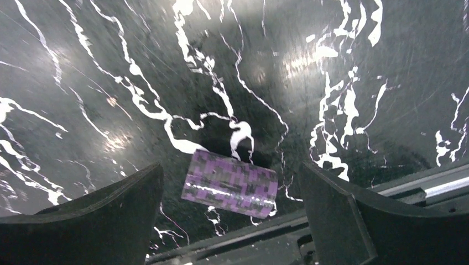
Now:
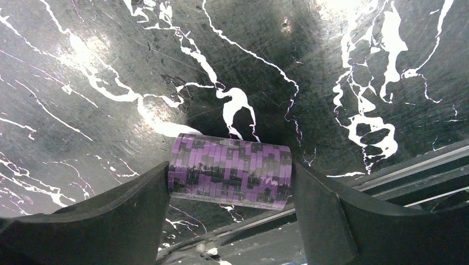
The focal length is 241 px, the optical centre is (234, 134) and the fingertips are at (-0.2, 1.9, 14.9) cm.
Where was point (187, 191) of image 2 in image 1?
[198, 193]
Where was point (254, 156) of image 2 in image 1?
[252, 172]
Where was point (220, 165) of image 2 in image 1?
[227, 175]
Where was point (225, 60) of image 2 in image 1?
[242, 102]
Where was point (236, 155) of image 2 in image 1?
[239, 169]
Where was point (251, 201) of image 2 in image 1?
[245, 207]
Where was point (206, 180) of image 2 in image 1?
[215, 184]
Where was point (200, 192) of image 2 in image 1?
[208, 194]
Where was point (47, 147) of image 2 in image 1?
[70, 147]
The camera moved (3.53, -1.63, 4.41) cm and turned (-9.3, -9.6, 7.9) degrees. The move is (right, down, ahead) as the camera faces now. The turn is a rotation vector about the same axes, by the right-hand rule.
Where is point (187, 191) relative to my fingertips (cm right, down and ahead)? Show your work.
In image 1: (198, 193)
Lens distortion: small
With the camera's turn undone = (198, 193) rotated by (9.3, 9.6, -7.9) degrees = (245, 154)
Parallax in x = 245 - 187 = 58 px
Pixels from centre = 245 - 234 = 11 px
Depth = (focal length × move right - pixels from centre × move ahead) / parallax = (241 × 3.53 - 11 × 4.41) / 58 = (850.73 - 48.51) / 58 = 802.22 / 58 = 13.8 cm
Right of the camera = (x - centre x) × depth / focal length = (187 - 234) × 13.8 / 241 = -2.7 cm
Down from the camera = (y - centre y) × depth / focal length = (191 - 134) × 13.8 / 241 = 3.3 cm
From the fingertips = (right, down, depth) - fingertips = (-2.7, 3.3, 13.8) - (-0.2, 1.9, 14.9) = (-2.5, 1.4, -1.1) cm
Between the fingers? maybe
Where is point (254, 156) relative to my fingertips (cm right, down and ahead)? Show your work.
In image 1: (252, 172)
Lens distortion: small
With the camera's turn undone = (252, 172) rotated by (9.3, 9.6, -7.9) degrees = (296, 127)
Parallax in x = 296 - 254 = 42 px
Pixels from centre = 296 - 234 = 62 px
Depth = (focal length × move right - pixels from centre × move ahead) / parallax = (241 × 3.53 - 62 × 4.41) / 42 = (850.73 - 273.42) / 42 = 577.31 / 42 = 13.7 cm
Right of the camera = (x - centre x) × depth / focal length = (254 - 234) × 13.7 / 241 = 1.1 cm
Down from the camera = (y - centre y) × depth / focal length = (156 - 134) × 13.7 / 241 = 1.3 cm
From the fingertips = (right, down, depth) - fingertips = (1.1, 1.3, 13.7) - (-0.2, 1.9, 14.9) = (1.3, -0.6, -1.2) cm
Between the fingers? maybe
